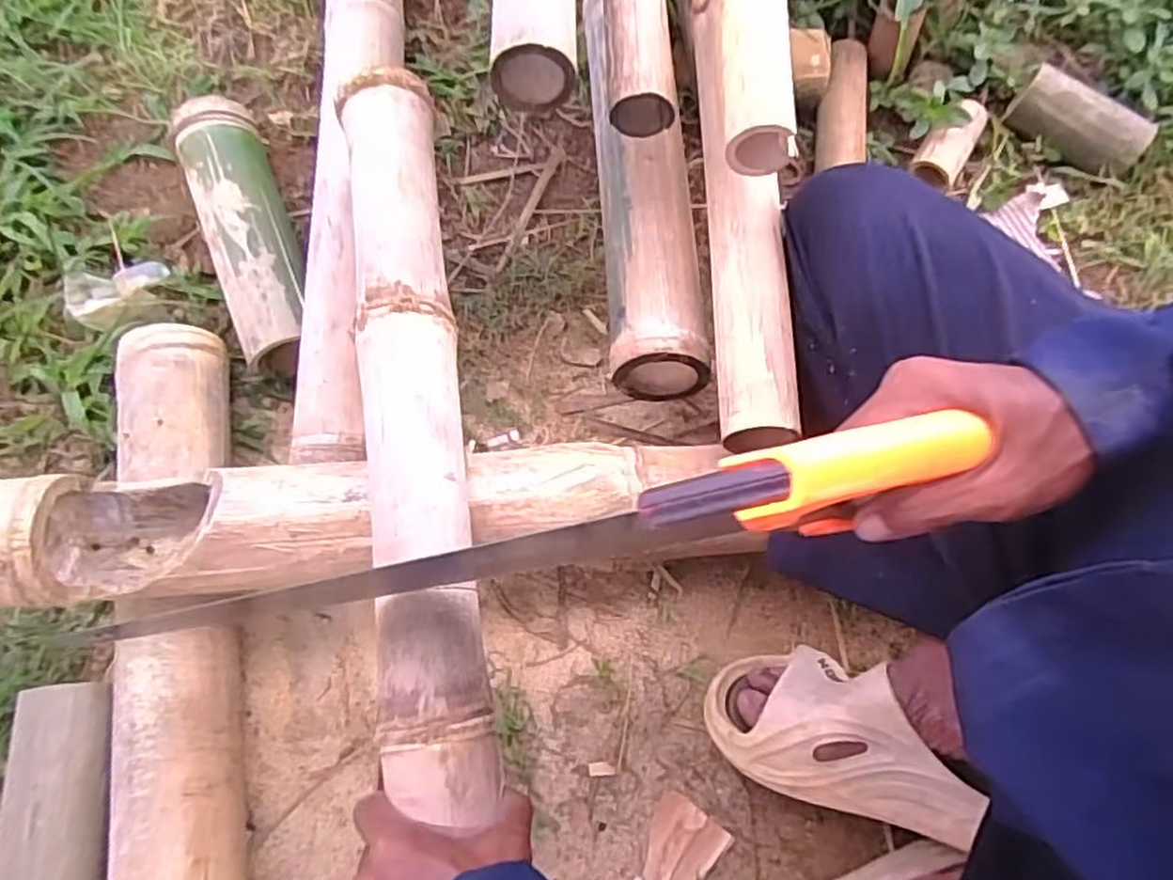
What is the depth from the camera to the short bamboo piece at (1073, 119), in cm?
78.7
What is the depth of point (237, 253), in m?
0.680
